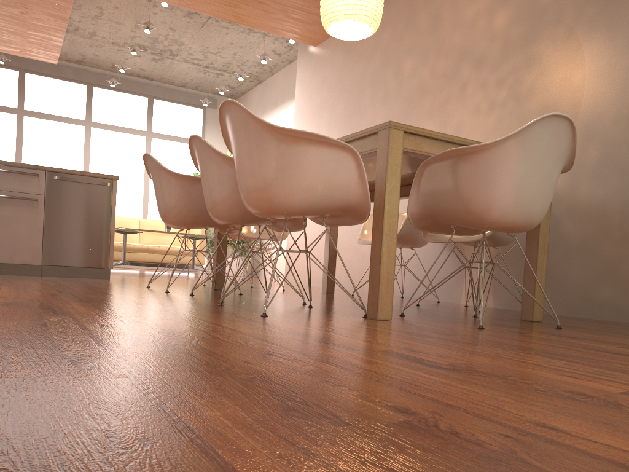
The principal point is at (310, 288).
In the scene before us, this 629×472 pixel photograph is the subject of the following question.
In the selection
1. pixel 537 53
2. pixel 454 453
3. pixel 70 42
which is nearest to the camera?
pixel 454 453

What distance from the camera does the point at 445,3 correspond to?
14.6ft

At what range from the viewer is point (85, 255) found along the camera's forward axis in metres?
4.59

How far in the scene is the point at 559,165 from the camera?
2.28m

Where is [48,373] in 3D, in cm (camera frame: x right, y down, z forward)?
(-42, 13, 86)

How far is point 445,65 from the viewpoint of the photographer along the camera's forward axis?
441cm

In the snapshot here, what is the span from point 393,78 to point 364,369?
4509 mm

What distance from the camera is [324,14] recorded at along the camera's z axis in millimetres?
3463

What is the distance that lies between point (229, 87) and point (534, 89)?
285 inches

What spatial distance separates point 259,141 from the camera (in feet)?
7.06

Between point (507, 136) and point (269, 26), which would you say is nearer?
point (507, 136)

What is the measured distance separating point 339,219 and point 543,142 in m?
0.90

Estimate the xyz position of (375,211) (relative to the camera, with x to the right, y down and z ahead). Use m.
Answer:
(0.27, -0.32, 2.26)

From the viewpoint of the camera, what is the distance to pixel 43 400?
70 cm

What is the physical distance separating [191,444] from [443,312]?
8.44 feet

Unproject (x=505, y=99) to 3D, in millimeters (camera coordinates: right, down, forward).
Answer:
(1388, -1345, 3864)

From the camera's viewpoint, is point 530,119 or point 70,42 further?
point 70,42

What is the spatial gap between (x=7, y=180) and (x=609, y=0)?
439 centimetres

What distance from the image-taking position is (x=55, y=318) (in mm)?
1603

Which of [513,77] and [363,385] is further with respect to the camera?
[513,77]

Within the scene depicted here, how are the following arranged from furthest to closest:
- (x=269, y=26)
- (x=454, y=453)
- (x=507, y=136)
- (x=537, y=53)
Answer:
(x=269, y=26)
(x=537, y=53)
(x=507, y=136)
(x=454, y=453)

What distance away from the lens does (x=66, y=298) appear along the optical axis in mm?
2342

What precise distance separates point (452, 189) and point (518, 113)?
6.13 ft
